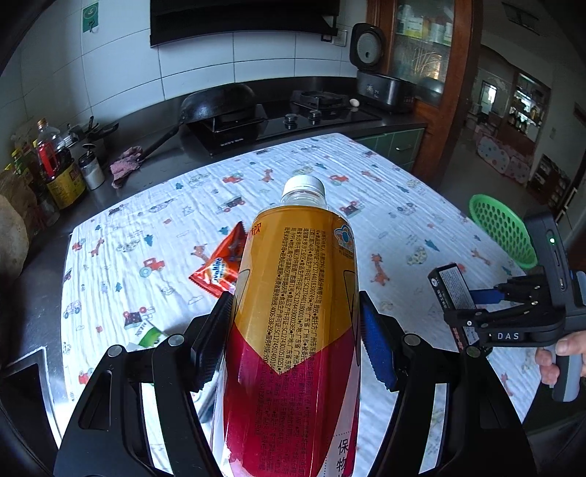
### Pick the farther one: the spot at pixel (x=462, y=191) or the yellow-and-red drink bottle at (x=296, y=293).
The spot at pixel (x=462, y=191) is farther.

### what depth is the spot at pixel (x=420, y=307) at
The depth is 0.255 m.

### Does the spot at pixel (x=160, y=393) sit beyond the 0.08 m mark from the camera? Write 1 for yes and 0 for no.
0

